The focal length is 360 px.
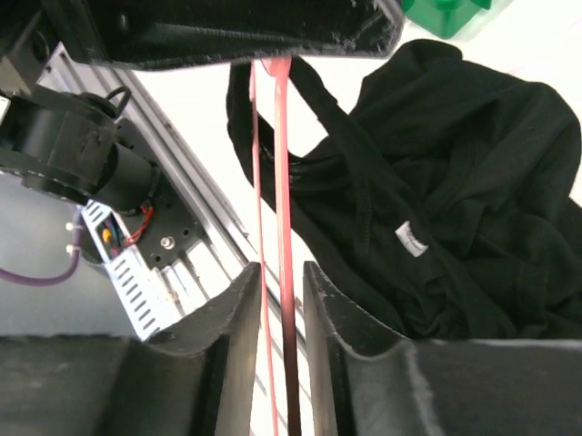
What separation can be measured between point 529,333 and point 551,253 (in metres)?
0.051

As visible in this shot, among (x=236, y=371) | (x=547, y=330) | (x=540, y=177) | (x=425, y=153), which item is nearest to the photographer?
(x=236, y=371)

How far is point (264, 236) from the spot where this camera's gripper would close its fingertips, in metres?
0.185

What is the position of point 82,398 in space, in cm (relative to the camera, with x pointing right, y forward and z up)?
(-1.8, 3.0, -1.5)

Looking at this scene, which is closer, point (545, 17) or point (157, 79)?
point (545, 17)

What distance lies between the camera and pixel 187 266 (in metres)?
0.355

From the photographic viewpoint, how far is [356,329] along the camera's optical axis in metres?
0.081

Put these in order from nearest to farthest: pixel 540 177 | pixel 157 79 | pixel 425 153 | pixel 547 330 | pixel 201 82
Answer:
pixel 547 330 → pixel 540 177 → pixel 425 153 → pixel 201 82 → pixel 157 79

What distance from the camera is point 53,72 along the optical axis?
0.529 metres

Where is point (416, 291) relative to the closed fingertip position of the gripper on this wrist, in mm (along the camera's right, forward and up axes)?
(85, 81, -25)

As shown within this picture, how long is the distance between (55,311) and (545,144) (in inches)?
19.23

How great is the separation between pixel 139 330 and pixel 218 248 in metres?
0.115

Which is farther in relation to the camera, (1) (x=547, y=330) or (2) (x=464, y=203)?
(2) (x=464, y=203)

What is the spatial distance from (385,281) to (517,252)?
0.274 ft

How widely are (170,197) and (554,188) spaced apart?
331 millimetres

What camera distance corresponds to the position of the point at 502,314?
0.194 metres

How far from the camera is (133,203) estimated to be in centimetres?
36.8

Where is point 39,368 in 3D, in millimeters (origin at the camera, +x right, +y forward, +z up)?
(-22, 31, -13)

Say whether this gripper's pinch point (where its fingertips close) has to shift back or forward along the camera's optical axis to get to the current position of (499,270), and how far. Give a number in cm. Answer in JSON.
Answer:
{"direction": "forward", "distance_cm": 5.8}

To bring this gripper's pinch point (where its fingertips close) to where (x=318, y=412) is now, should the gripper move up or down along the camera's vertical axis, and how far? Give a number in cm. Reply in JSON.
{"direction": "down", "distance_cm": 3.4}

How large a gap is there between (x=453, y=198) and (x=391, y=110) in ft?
0.288

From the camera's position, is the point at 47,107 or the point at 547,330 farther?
the point at 47,107

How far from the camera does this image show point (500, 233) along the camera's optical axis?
0.745 feet

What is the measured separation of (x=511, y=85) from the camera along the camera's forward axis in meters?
0.246

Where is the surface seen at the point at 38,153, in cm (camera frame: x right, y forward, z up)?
(-18.8, 26.2, 5.1)

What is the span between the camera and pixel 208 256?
350mm

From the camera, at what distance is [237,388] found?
8.7 centimetres
